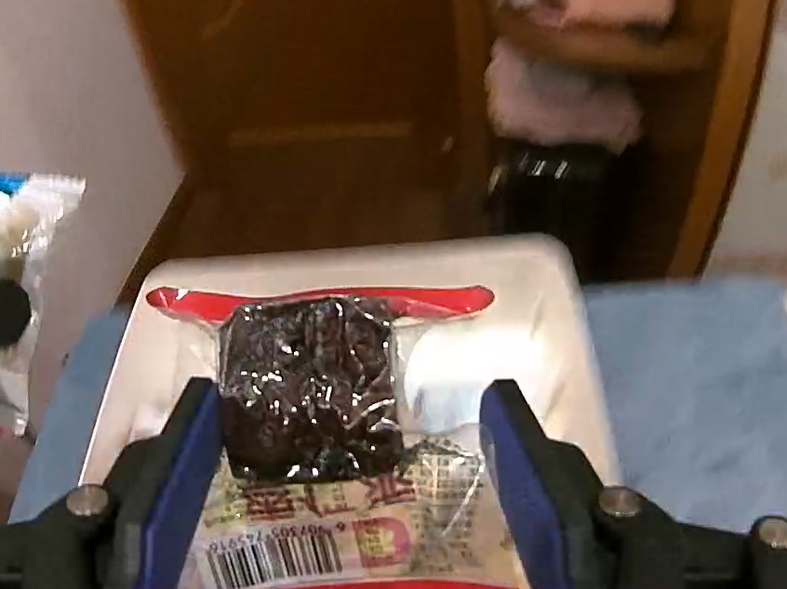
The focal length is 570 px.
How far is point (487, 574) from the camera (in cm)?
10.6
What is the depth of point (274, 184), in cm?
170.1
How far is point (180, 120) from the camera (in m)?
1.593
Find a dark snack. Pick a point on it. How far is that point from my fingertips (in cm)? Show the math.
Where the fingertips would meet: pixel (355, 397), depth ≈ 12.9 cm
Dark snack: pixel (312, 399), depth ≈ 11.7 cm
Forward = object depth - fingertip depth = 11.7 - 12.9 = -1.2 cm
Right of the fingertips ≈ -0.9 cm
Down from the fingertips ≈ -0.3 cm
Straight-line distance = √(forward² + right² + down²) = √((-1.2)² + (-0.9)² + (-0.3)²) = 1.5 cm
